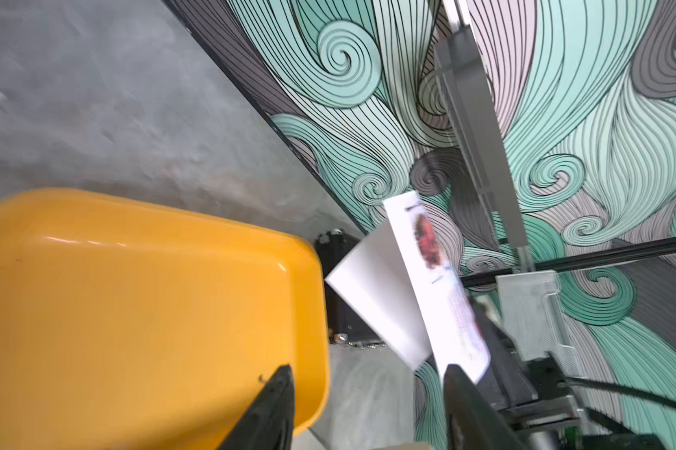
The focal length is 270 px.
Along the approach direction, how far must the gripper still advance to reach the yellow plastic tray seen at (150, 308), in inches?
Approximately 6.7 in

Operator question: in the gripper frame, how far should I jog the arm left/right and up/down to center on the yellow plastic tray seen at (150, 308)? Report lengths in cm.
Left: 24.5 cm, down: 13.3 cm

